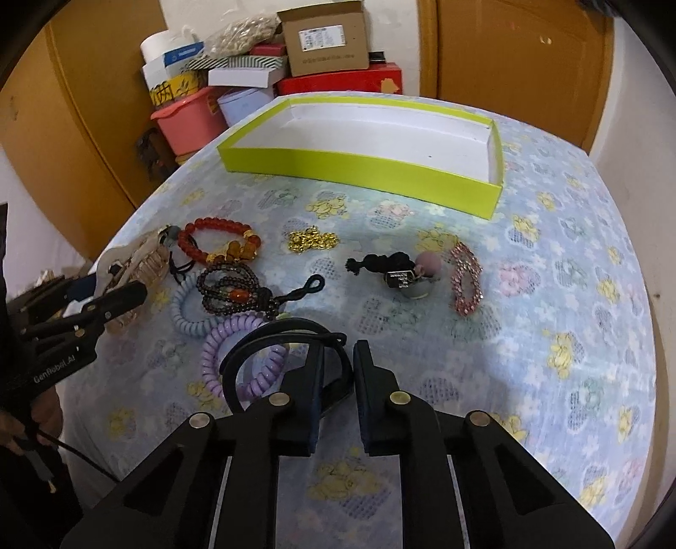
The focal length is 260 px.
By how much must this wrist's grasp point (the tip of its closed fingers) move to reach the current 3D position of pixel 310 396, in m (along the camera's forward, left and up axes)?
(-0.048, 0.010, -0.001)

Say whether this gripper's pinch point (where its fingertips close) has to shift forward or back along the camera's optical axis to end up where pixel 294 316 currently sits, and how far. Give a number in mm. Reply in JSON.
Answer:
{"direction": "forward", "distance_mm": 21}

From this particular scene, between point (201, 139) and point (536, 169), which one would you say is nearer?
point (536, 169)

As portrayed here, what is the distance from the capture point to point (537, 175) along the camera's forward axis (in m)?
0.202

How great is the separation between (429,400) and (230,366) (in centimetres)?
9.9

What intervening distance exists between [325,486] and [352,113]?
37.1cm

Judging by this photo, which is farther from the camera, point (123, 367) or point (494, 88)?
point (494, 88)

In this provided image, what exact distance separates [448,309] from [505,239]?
8.0 centimetres

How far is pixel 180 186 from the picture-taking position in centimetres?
26.7

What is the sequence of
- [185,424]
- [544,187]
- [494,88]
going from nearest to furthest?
[185,424], [544,187], [494,88]

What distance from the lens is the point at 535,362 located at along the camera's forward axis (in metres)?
0.112

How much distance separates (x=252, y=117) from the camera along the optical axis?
0.368 meters

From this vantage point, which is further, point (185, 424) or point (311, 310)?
point (311, 310)

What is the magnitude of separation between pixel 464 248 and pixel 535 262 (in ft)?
0.199

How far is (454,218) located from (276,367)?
16.0 centimetres

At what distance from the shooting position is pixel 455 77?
63.6cm

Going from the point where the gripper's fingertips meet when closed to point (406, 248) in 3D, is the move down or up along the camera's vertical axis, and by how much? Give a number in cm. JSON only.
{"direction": "up", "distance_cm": 5.9}

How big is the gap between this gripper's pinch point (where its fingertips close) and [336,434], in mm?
41

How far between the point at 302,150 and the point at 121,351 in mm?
223

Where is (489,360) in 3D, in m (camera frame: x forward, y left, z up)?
(0.120, -0.083, -0.042)

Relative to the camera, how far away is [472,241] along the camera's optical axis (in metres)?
0.164

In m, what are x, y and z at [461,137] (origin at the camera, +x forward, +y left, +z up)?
(0.245, -0.147, 0.171)

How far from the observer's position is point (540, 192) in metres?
0.187

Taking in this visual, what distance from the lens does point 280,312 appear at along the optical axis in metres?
0.152

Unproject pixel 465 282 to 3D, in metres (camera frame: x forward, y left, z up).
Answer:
(0.146, -0.079, 0.001)

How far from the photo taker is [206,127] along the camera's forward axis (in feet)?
2.246

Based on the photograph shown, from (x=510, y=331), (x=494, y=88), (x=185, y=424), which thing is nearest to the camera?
(x=185, y=424)
